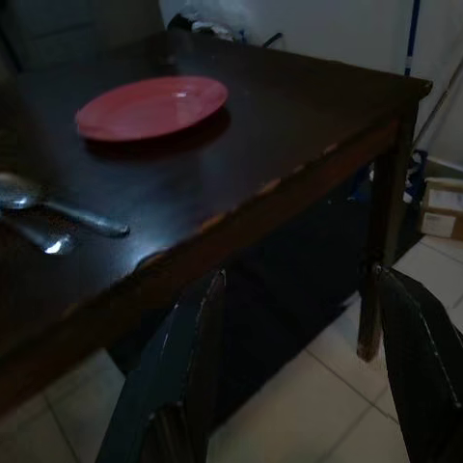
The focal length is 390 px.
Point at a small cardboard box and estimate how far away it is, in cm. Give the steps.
Pixel: (450, 207)
Edge pixels: (445, 238), (454, 179)
Apparent size = √((454 − 445)² + (238 − 179)²) = 60 px
True size ≈ 19.0 cm
Depth = focal length × true size ÷ apparent size = 390 × 19.0 ÷ 60 = 123.5 cm
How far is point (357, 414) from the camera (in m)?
0.847
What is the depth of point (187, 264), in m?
0.345
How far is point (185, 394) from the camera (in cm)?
6.7
